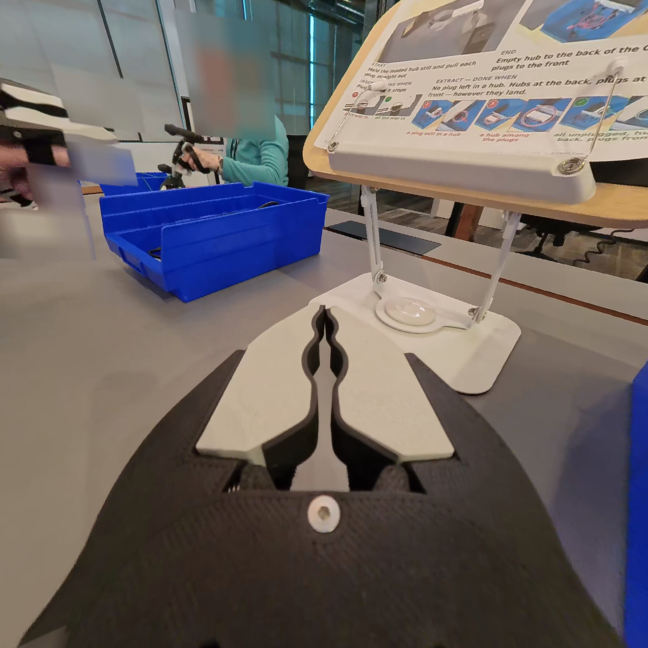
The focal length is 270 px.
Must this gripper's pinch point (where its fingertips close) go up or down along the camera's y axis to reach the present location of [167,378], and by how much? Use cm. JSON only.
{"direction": "down", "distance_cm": 5.8}

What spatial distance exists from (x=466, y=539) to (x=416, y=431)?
0.97 inches

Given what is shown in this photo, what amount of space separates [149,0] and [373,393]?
19.411ft

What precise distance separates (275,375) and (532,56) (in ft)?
1.017

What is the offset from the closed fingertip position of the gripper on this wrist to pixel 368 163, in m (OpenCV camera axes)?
(0.040, -0.138, 0.102)

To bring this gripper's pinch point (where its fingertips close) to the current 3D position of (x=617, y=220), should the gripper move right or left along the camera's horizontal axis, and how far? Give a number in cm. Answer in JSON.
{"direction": "right", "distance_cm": 17.1}

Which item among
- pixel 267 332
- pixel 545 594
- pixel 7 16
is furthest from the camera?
pixel 7 16

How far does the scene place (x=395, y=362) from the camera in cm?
9.2

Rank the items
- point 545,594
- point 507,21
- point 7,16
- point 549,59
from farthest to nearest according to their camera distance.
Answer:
point 7,16, point 507,21, point 549,59, point 545,594

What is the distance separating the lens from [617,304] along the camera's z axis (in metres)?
0.386

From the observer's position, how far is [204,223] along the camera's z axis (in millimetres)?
333

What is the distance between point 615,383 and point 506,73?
293 mm

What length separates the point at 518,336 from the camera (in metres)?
0.311

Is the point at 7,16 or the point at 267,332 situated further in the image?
the point at 7,16

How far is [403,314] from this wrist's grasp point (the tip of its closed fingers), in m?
0.209

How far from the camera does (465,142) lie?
0.702 feet

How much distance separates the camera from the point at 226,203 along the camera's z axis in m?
0.544

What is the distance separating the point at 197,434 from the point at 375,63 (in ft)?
1.288

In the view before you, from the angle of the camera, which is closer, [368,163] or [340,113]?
[368,163]

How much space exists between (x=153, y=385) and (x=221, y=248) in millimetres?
201

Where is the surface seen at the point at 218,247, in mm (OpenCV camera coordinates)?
(-141, -102, 364)

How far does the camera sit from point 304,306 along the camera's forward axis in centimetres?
36.1

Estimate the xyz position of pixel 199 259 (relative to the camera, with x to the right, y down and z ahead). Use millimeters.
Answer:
(-161, -83, 353)

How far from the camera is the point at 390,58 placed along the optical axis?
28.7 centimetres

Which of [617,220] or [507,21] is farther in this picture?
[507,21]

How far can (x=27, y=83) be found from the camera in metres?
3.140

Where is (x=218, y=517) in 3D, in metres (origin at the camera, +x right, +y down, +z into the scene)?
(-0.019, 0.035, 0.050)
